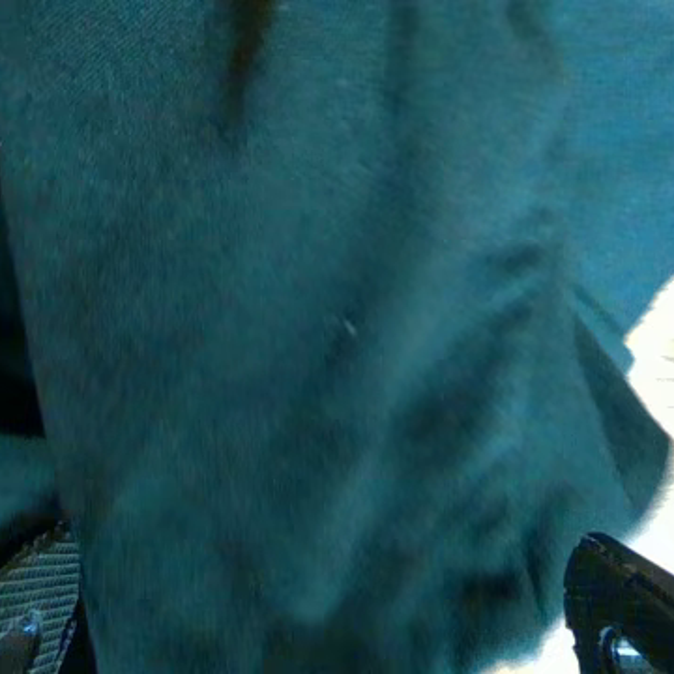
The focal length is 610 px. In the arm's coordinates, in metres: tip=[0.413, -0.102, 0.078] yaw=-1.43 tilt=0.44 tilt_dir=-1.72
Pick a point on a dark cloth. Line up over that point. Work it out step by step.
Dark cloth: pixel (255, 246)
Spot straight below the gripper: (304, 519)
Gap right in the image ~ 0.002 m
Gap up in the image ~ 0.039 m
Image right, in the arm's axes = (cos(yaw), sin(yaw)) = (cos(-1.43), sin(-1.43)) = (0.140, -0.990)
Image up, in the arm's axes = (-sin(yaw), cos(yaw)) = (0.990, 0.140)
Move = gap right * image right + gap up * image up = 0.002 * (0.140, -0.990) + 0.039 * (0.990, 0.140) = (0.039, 0.003) m
New position = tip + move = (0.413, -0.102) + (0.039, 0.003) = (0.452, -0.099) m
Distance to move = sqrt(0.039**2 + 0.003**2) = 0.039 m
Lined up already (within 0.02 m)? 0.039 >= 0.02, so no
